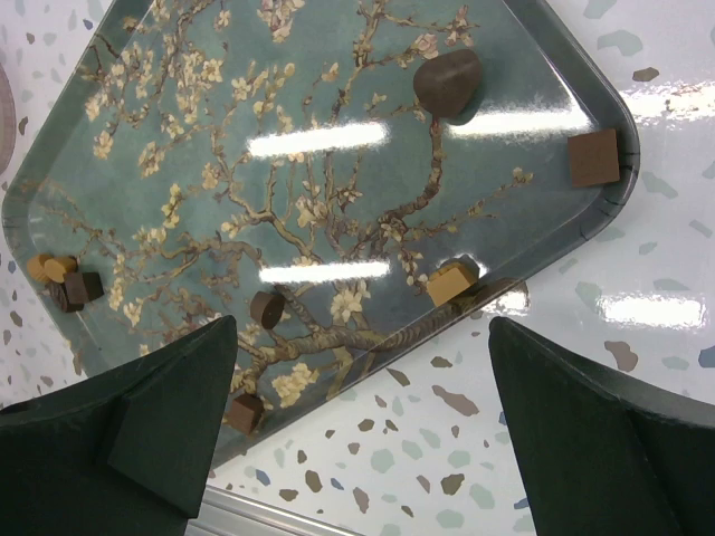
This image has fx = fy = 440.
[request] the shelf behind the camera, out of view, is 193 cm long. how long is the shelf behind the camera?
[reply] the shelf is 193 cm long.
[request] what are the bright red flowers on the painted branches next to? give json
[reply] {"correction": "the flowers aren't bright red, they're pale cream and yellowish", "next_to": "brown branches on a grey-green background"}
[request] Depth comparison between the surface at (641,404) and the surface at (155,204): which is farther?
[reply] Looks like the surface at (155,204).
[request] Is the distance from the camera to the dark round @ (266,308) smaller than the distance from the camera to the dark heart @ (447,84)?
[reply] No.
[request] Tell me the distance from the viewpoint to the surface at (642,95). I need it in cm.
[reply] It's 20.5 cm away.
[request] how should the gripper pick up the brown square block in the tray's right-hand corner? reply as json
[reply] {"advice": "come down from above, grip two opposite sides gently, and keep the fingers clear of the raised rim next to it"}
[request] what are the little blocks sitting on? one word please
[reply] tray
